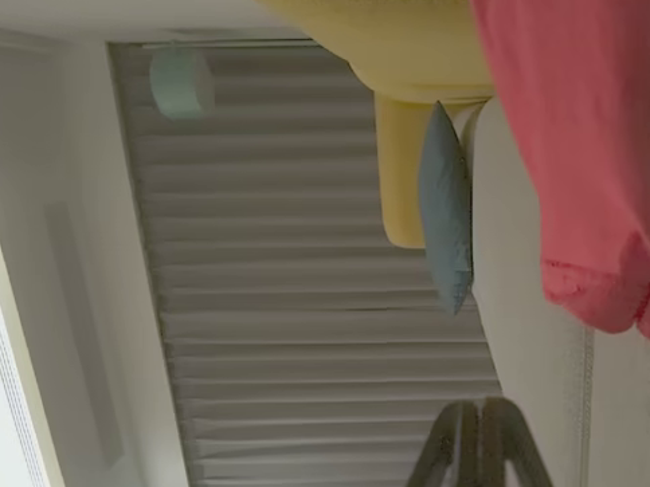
Which one's nearer, the point at (563, 330) or the point at (177, 24)? Format: JSON
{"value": "point at (563, 330)"}
Compute the depth of the point at (553, 6) in camera coordinates. [meters] Format: JSON
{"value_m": 0.20}
For the log: distance between the point at (177, 24) and the point at (553, 6)? [meters] Format: JSON
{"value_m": 3.40}
How far is the point at (255, 403) from me, looking through this camera? [meters] Format: JSON
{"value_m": 4.28}
